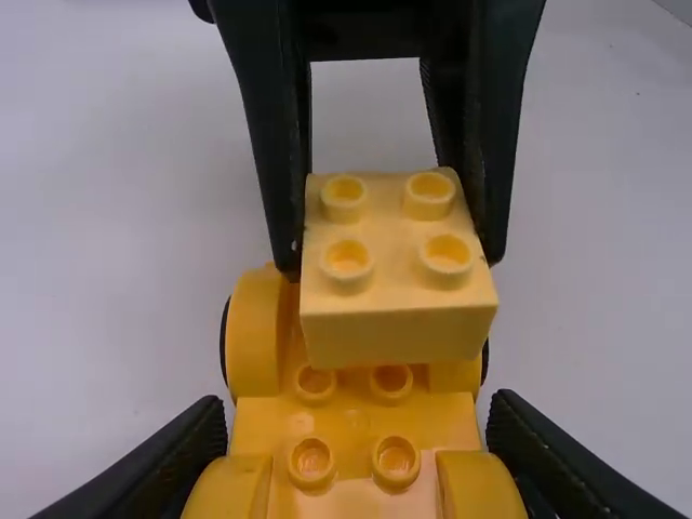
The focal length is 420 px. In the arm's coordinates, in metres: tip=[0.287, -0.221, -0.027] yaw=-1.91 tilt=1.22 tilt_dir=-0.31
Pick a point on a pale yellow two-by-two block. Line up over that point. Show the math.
Pale yellow two-by-two block: pixel (400, 293)
Where the gripper would land: (357, 416)
Offset right in the image ≈ 0.010 m
Offset up in the image ≈ 0.005 m
Image right, in the arm's axes = (cos(yaw), sin(yaw)) = (cos(-1.91), sin(-1.91)) = (-0.333, -0.943)
Image up, in the arm's axes = (-sin(yaw), cos(yaw)) = (0.943, -0.333)
Move = offset right * image right + offset up * image up = 0.010 * (-0.333, -0.943) + 0.005 * (0.943, -0.333) = (0.001, -0.011) m
Goal = tip + move = (0.287, -0.221) + (0.001, -0.011) = (0.288, -0.232) m
Distance to move = sqrt(0.001^2 + (-0.011)^2) = 0.011 m
Lined up before the move (within 0.02 m)? 0.011 < 0.02, so yes
